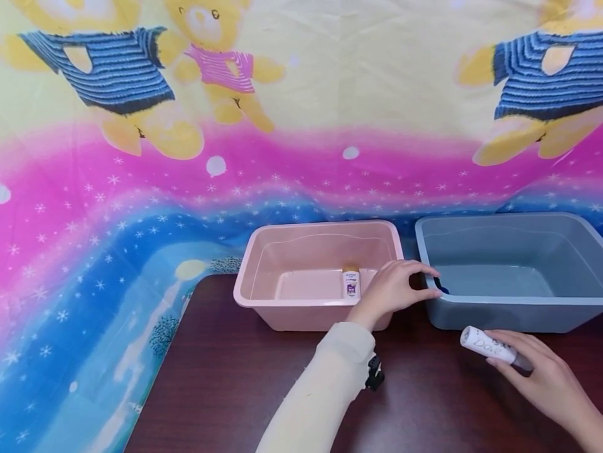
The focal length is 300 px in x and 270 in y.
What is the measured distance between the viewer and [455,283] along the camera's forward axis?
727 mm

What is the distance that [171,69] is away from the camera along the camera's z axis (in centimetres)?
43.4

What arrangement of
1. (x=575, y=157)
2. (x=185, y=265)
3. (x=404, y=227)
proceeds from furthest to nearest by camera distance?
(x=185, y=265), (x=404, y=227), (x=575, y=157)

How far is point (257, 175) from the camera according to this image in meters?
0.595

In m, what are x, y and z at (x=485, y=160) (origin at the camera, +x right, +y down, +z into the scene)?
(0.281, -0.113, 0.438)

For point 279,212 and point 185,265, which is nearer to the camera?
point 279,212

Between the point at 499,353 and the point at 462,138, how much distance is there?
0.354 meters

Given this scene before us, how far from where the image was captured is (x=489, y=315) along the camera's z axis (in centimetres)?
52.5

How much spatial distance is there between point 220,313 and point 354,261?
0.362 m

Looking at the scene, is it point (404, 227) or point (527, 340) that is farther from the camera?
point (404, 227)

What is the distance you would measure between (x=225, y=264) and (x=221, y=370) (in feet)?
0.897

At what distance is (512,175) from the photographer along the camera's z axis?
0.479 meters

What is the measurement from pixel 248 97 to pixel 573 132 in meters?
0.468

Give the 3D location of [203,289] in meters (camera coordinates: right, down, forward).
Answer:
(-0.258, 0.184, 0.791)

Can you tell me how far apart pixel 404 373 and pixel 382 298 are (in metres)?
0.230

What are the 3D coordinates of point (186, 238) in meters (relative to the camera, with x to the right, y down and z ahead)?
(-0.268, 0.032, 0.701)

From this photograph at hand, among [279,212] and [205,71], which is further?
[279,212]

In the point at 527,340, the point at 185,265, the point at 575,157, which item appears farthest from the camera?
the point at 185,265

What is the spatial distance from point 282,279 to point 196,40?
56.4cm

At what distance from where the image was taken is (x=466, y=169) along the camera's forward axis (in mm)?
466

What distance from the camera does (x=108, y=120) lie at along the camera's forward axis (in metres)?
0.452

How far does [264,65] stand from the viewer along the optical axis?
387 millimetres

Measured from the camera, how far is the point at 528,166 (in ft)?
1.504
